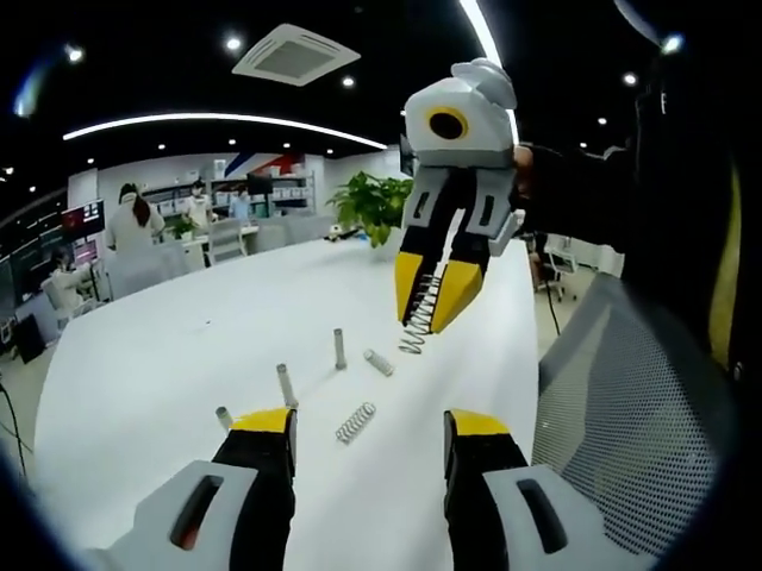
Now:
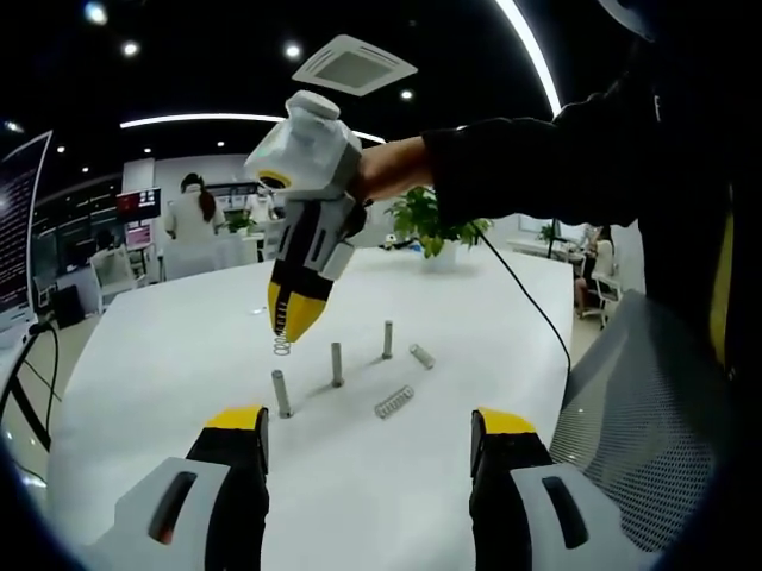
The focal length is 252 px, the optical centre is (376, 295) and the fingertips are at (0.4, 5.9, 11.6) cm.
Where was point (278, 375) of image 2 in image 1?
[223, 412]
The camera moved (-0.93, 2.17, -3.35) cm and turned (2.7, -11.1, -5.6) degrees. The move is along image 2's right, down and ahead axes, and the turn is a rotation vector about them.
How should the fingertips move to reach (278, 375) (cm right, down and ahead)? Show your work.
Same point in image 1: (223, 412)
Lens distortion: too large to triangulate
Estimated depth ~ 22.4 cm
Right of the camera ~ -9.6 cm
Down from the camera ~ 7.7 cm
Offset = (right, down, depth) - fingertips = (-9.6, 7.7, 22.4) - (0.4, 5.9, 11.6) = (-10.0, 1.8, 10.8) cm
Between the fingers? no
